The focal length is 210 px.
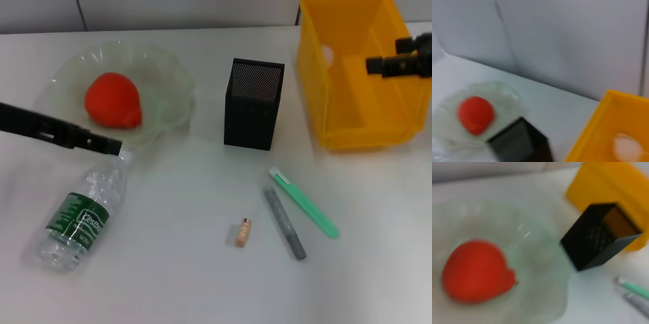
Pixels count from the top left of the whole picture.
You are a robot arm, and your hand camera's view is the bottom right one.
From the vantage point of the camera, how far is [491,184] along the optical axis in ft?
1.402

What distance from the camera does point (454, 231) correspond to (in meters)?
0.315

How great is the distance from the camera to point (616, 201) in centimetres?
42.2

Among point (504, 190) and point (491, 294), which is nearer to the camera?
point (491, 294)

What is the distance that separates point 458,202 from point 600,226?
0.725 feet

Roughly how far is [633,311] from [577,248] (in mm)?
155

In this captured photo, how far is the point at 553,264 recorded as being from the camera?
352 millimetres

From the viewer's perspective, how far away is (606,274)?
407mm

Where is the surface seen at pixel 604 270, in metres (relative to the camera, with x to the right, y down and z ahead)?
(0.132, 0.053, 0.412)

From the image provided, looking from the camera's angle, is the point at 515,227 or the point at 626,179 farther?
the point at 626,179

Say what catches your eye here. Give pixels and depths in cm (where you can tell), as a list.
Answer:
- fruit plate [547,263]: 34.8 cm
- orange [476,271]: 24.0 cm
- black mesh pen holder [599,238]

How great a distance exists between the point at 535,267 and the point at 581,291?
0.091 metres

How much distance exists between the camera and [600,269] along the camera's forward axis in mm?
409

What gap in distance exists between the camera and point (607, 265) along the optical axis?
0.425m

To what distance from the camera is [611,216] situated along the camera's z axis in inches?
14.93

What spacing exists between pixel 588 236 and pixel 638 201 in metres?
0.131

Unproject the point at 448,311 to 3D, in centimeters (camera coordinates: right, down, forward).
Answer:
(-11.1, 8.3, 25.6)

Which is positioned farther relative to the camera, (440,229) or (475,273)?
(440,229)
